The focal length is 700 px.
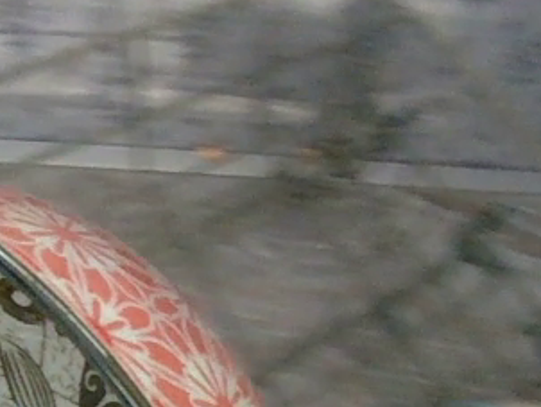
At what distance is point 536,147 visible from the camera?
0.569 m

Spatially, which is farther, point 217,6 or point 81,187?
point 81,187

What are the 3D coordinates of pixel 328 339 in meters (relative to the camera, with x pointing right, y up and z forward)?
(0.039, -0.091, 0.462)

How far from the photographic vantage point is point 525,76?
19.80 inches

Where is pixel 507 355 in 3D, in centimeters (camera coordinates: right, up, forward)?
(16.2, -10.4, 47.1)

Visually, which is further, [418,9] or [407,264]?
[407,264]

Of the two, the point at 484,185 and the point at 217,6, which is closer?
the point at 217,6

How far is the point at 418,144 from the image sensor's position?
0.561 m

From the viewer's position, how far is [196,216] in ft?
1.654

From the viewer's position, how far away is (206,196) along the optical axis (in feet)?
1.692

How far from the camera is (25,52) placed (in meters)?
0.476

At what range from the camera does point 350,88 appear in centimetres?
50.5

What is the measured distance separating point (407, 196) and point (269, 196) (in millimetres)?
107

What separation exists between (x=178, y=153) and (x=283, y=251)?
0.121 meters

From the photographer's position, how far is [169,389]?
0.226ft

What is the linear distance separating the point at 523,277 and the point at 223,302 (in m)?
0.222

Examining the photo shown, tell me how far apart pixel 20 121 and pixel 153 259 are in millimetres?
155
